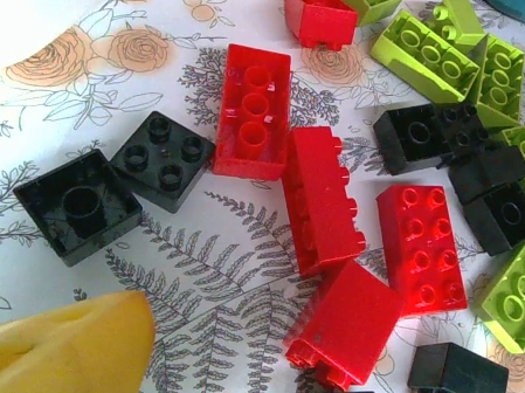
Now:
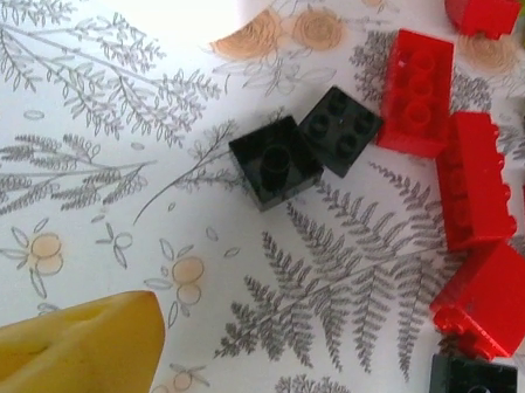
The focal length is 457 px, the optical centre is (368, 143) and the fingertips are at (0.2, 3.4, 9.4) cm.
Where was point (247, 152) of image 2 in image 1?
[46, 198]
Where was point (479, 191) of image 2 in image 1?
[322, 210]
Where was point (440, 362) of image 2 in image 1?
out of view
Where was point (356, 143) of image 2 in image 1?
[181, 173]
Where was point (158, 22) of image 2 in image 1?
out of view
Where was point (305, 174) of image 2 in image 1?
[125, 215]
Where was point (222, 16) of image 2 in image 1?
[8, 37]
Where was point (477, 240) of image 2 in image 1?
[323, 263]
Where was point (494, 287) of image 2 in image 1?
[342, 311]
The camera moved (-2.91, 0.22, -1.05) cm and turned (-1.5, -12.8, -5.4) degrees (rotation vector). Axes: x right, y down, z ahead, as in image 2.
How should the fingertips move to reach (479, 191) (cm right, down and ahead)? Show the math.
Match in image 1: (322, 210)
Lens distortion: small
With the camera's turn undone = (322, 210) rotated by (1.5, 12.8, 5.4) degrees = (419, 198)
Parallax in x = 419 - 479 = -60 px
Pixels from centre = 419 - 368 = 51 px
Depth = (focal length · move right - pixels from centre · move ahead) / parallax = (457 · (-2.91) - 51 · (-1.05)) / (-60) = (-1329.87 - (-53.55)) / (-60) = -1276.32 / (-60) = 21.3 cm
Right of the camera = (x - centre x) · depth / focal length = (479 - 368) · 21.3 / 457 = 5.2 cm
Down from the camera = (y - centre y) · depth / focal length = (191 - 143) · 21.3 / 457 = 2.2 cm
Offset = (right, down, depth) - fingertips = (5.2, 2.2, 21.3) - (0.2, 3.4, 9.4) = (5.0, -1.2, 11.9) cm
Between the fingers? no
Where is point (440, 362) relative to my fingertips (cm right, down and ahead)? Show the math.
Match in image 1: out of view, so can't triangulate
Depth by eye ≈ 19.3 cm
Right of the camera = (x - centre x) · depth / focal length = (440 - 368) · 19.3 / 457 = 3.0 cm
Down from the camera = (y - centre y) · depth / focal length = (362 - 143) · 19.3 / 457 = 9.2 cm
Offset = (right, down, depth) - fingertips = (3.0, 9.2, 19.3) - (0.2, 3.4, 9.4) = (2.8, 5.8, 9.9) cm
Between the fingers? no
